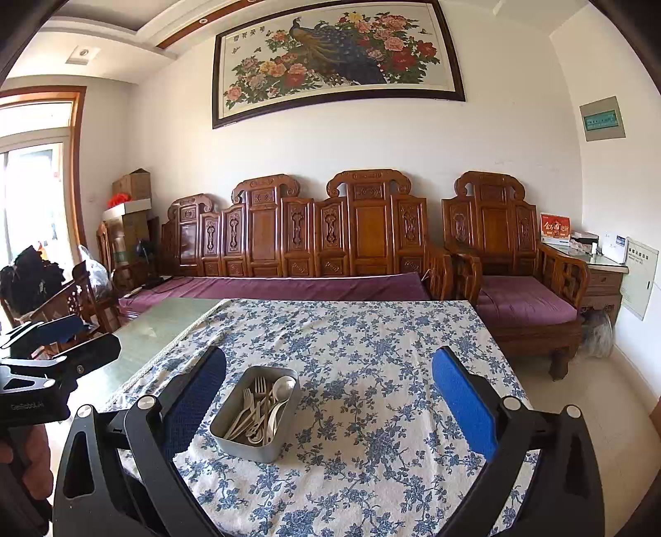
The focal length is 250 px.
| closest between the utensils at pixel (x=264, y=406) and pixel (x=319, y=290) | utensils at pixel (x=264, y=406) |
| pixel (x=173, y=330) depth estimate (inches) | 31.2 |
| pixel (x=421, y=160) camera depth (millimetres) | 1397 |
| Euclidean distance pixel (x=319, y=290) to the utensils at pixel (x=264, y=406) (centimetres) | 93.0 |
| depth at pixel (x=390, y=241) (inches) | 58.8 |
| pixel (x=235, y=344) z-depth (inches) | 27.8 |
